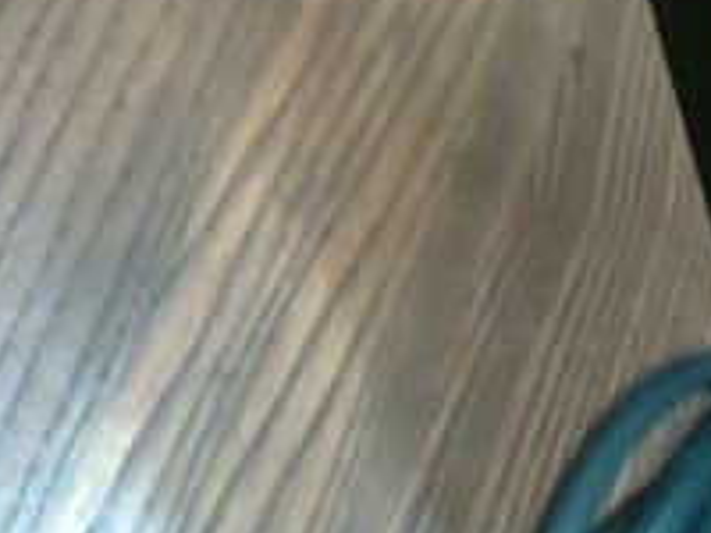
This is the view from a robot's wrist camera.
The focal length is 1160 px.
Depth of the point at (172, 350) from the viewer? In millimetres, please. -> 275 millimetres
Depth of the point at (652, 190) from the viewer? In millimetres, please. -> 314 millimetres
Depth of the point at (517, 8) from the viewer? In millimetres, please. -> 334 millimetres
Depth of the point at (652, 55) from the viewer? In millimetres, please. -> 336 millimetres
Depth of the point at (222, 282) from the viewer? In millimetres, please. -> 284 millimetres
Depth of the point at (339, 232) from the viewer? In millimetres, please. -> 295 millimetres
